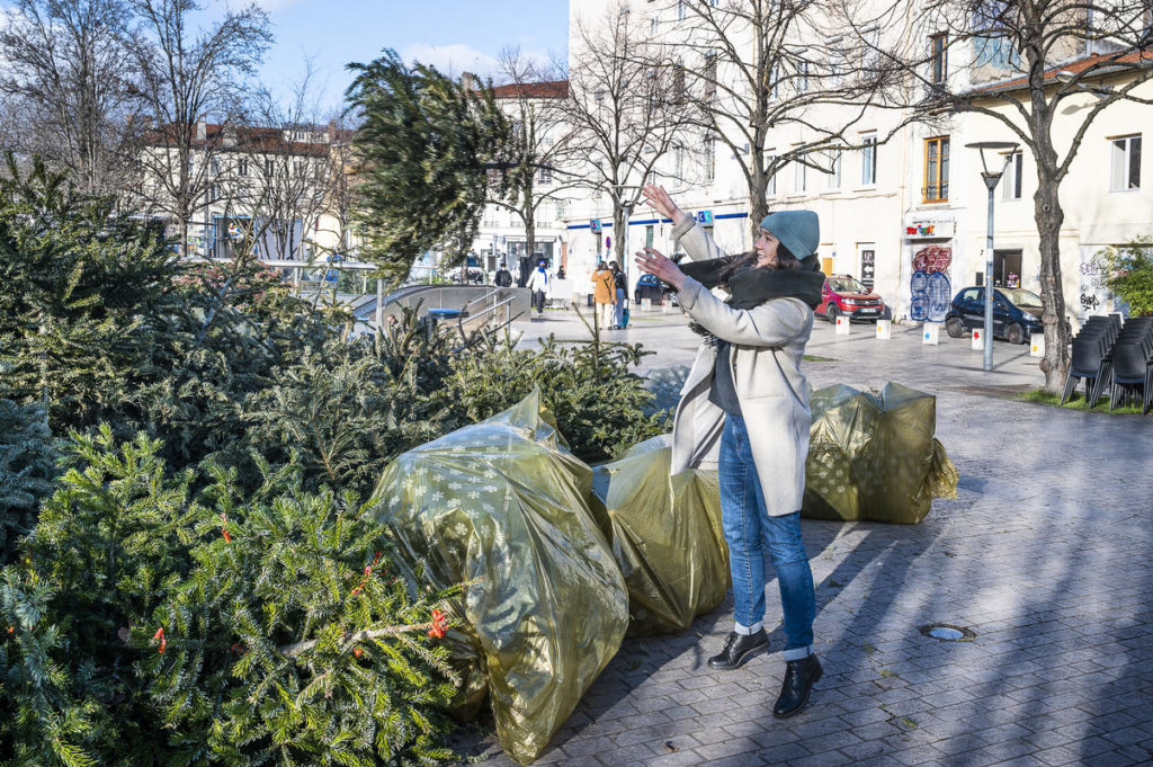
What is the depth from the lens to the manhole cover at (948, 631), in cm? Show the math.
Edge pixels: (920, 632), (975, 632)
Real span across the view ≈ 26.4 cm
Span in the image = 975 - 920 = 55 px
Focal length ≈ 1020 px
Distance = focal length × real span / span in the image = 1020 × 26.4 / 55 = 489.6 cm
